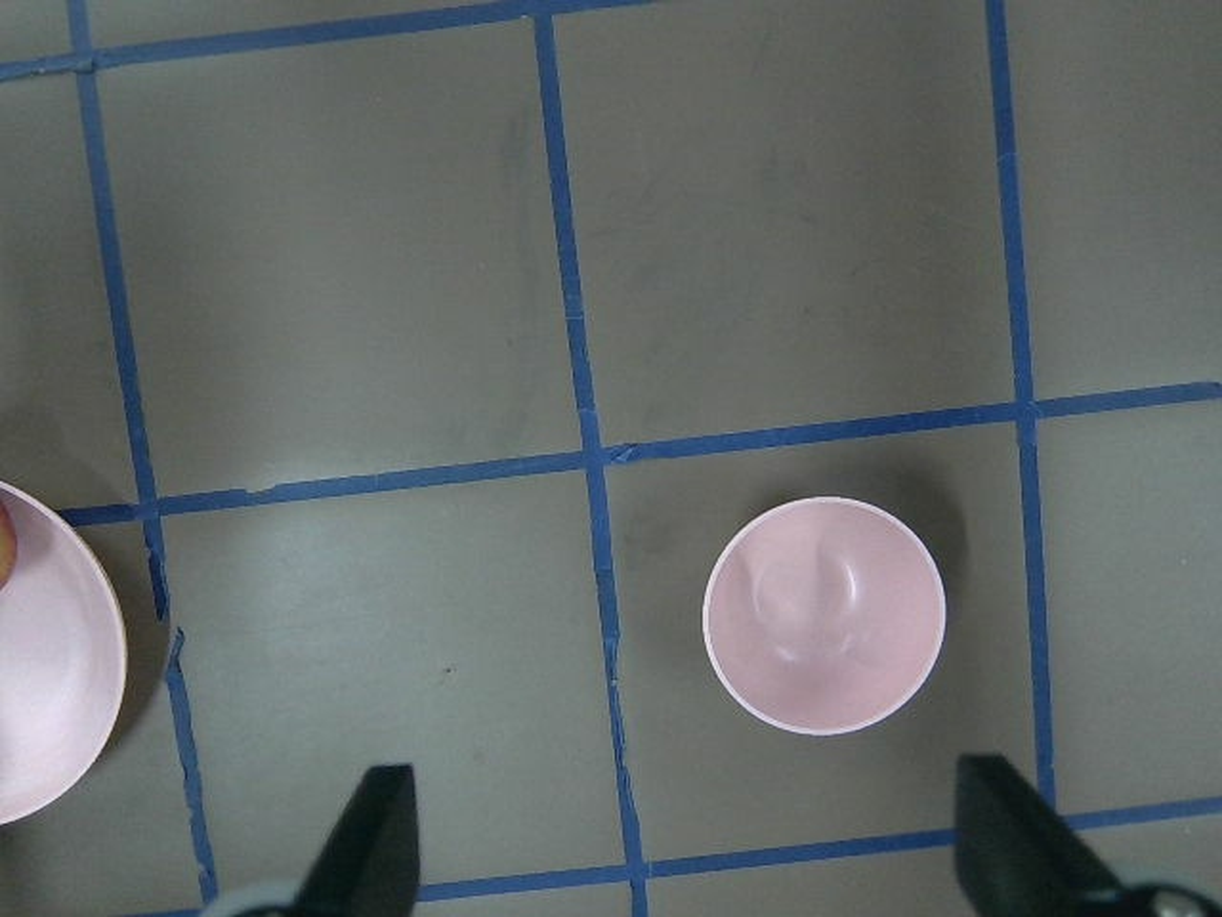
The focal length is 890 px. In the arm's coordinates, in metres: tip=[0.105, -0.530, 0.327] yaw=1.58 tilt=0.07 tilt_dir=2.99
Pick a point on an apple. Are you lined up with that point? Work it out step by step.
Apple: at (6, 520)
Where the gripper would land: (635, 547)
Error right in the image ≈ -0.329 m
Error up in the image ≈ 0.025 m
Image right, in the arm's axes = (cos(yaw), sin(yaw)) = (cos(1.58), sin(1.58)) = (-0.009, 1.000)
Image up, in the arm's axes = (-sin(yaw), cos(yaw)) = (-1.000, -0.009)
Move = error right × image right + error up × image up = -0.329 × (-0.009, 1.000) + 0.025 × (-1.000, -0.009) = (-0.022, -0.329) m
Goal = tip + move = (0.105, -0.530) + (-0.022, -0.329) = (0.083, -0.859) m
Distance to move = √((-0.022)² + (-0.329)²) = 0.330 m
Lined up (within 0.02 m)? 0.330 ≥ 0.02, so no
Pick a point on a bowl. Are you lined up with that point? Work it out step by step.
Bowl: at (825, 600)
Where the gripper would land: (635, 547)
Error right in the image ≈ 0.104 m
Error up in the image ≈ -0.032 m
Image right, in the arm's axes = (cos(yaw), sin(yaw)) = (cos(1.58), sin(1.58)) = (-0.009, 1.000)
Image up, in the arm's axes = (-sin(yaw), cos(yaw)) = (-1.000, -0.009)
Move = error right × image right + error up × image up = 0.104 × (-0.009, 1.000) + (-0.032) × (-1.000, -0.009) = (0.031, 0.104) m
Goal = tip + move = (0.105, -0.530) + (0.031, 0.104) = (0.136, -0.426) m
Distance to move = √(0.031² + 0.104²) = 0.109 m
Lined up (within 0.02 m)? 0.109 ≥ 0.02, so no
